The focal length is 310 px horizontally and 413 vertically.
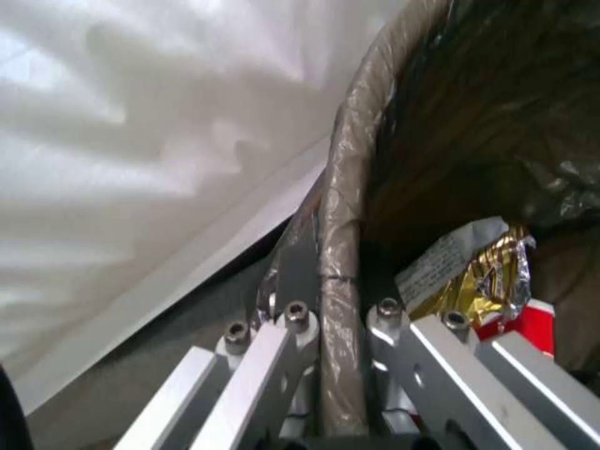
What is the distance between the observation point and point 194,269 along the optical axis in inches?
10.64

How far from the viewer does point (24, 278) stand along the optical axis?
0.697 ft

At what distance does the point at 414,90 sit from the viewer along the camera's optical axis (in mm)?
138

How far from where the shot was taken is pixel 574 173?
0.694 ft

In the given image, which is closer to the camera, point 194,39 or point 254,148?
point 194,39

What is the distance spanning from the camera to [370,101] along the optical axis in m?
0.12

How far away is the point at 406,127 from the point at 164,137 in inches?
6.50

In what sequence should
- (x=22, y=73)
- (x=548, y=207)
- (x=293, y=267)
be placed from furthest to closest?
(x=548, y=207) > (x=22, y=73) > (x=293, y=267)

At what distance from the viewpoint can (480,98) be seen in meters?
0.17

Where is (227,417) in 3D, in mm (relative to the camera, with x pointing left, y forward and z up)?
(16, 68, -32)

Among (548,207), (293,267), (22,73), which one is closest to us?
(293,267)

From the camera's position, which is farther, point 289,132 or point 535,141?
point 289,132

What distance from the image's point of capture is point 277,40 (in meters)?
0.22

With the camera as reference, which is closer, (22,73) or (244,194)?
(22,73)

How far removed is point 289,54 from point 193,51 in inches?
2.74

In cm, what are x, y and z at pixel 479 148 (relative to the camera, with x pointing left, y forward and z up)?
(-11.9, 19.9, 3.9)

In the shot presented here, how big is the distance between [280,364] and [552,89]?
203 millimetres

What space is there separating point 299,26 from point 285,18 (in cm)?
1.1

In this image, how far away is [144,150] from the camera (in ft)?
0.71

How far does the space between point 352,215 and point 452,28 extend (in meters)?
0.08

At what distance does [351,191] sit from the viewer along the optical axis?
11.1cm

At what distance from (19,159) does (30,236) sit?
42 millimetres

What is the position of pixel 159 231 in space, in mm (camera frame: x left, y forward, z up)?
(114, 251, -3)
